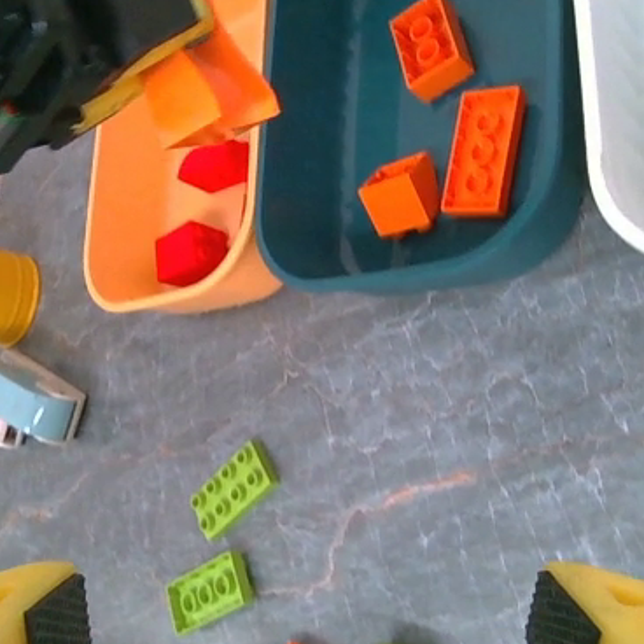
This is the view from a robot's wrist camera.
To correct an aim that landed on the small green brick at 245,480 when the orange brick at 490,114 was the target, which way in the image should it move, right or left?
right
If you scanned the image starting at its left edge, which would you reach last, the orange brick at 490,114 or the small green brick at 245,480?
the orange brick
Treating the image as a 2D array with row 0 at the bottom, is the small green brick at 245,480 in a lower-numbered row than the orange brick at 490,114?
yes
